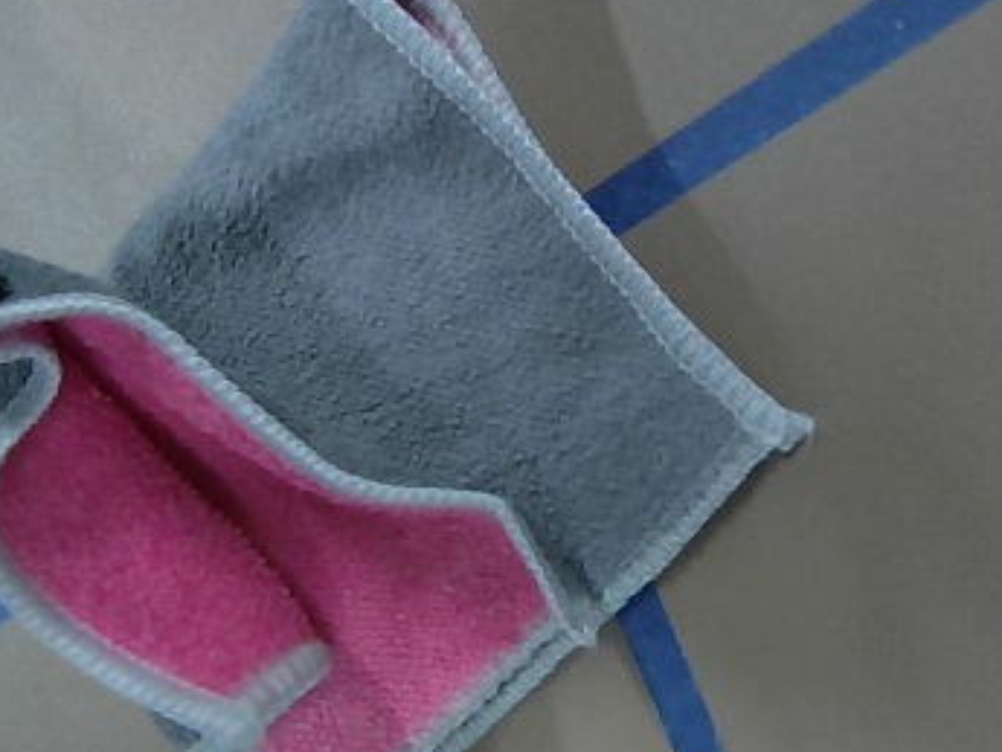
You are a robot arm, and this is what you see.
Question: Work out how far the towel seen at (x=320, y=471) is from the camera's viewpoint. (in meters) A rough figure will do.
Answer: 0.23 meters

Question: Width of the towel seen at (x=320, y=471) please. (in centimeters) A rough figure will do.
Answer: 12 centimeters

